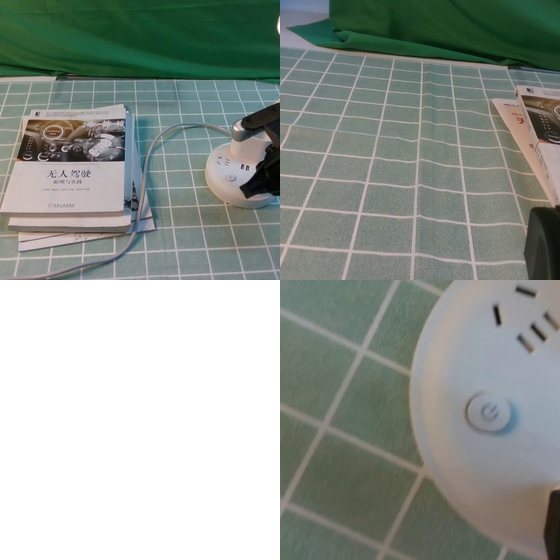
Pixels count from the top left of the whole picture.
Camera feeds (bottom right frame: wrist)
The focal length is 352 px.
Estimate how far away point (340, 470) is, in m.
0.154
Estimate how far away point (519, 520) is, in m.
0.129
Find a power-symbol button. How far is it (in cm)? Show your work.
Location: (489, 412)
Edge pixels: (466, 406), (510, 419)
Apparent size = √((510 - 466)² + (419 - 406)²) = 46 px
Actual size ≈ 1.6 cm
Depth = focal length · actual size / apparent size = 352 · 1.6 / 46 = 12.2 cm
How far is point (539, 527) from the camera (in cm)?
12.9
